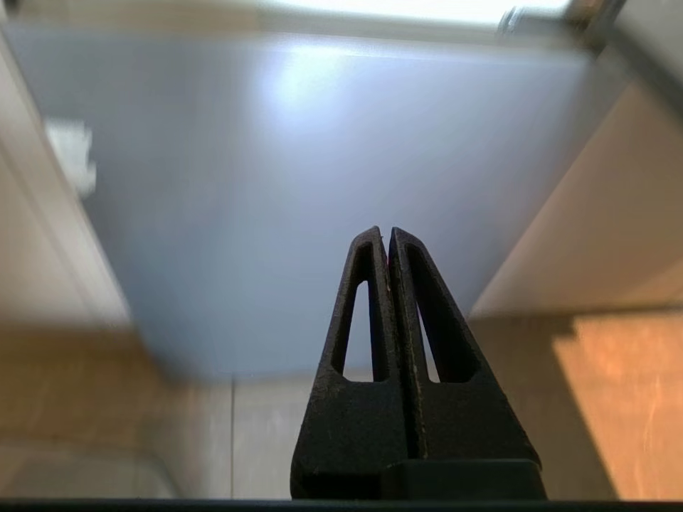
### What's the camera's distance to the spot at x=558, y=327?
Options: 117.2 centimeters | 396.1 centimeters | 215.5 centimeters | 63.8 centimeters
117.2 centimeters

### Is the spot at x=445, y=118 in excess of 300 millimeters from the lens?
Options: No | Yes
Yes

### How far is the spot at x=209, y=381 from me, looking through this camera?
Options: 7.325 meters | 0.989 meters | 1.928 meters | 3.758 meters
0.989 meters

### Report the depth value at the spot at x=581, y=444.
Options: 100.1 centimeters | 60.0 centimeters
100.1 centimeters

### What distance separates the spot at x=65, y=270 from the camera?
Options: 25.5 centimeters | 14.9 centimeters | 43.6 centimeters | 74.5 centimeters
74.5 centimeters

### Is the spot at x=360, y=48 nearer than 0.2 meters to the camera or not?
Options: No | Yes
No

